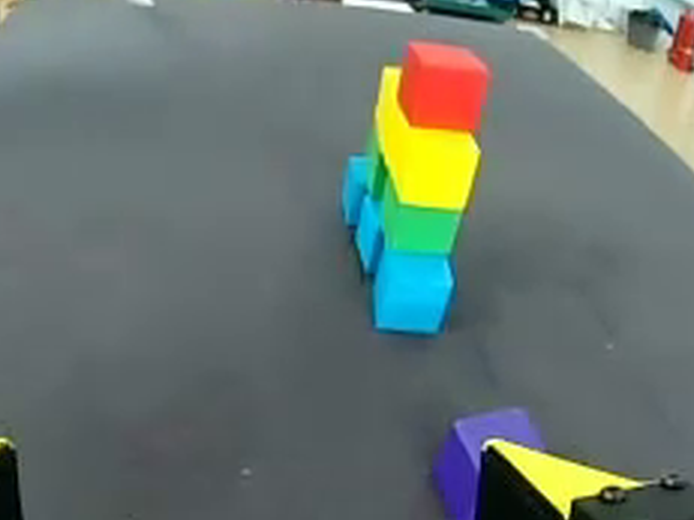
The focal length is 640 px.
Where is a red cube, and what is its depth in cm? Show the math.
Pixel: (443, 82)
Endpoints: (400, 83), (484, 90)
Size in pixels = sqrt((484 - 400)**2 + (90 - 83)**2) = 84 px
True size ~ 3.6 cm
Distance = focal length * true size / size in pixels = 640 * 3.6 / 84 = 27.4 cm
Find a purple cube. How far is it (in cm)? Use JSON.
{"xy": [455, 473], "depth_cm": 20.6}
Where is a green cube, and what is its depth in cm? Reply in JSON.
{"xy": [416, 232], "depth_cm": 27.8}
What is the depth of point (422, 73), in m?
0.25
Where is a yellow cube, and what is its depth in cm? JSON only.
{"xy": [428, 160], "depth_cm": 25.9}
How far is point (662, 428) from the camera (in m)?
0.24
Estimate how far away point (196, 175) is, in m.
0.39
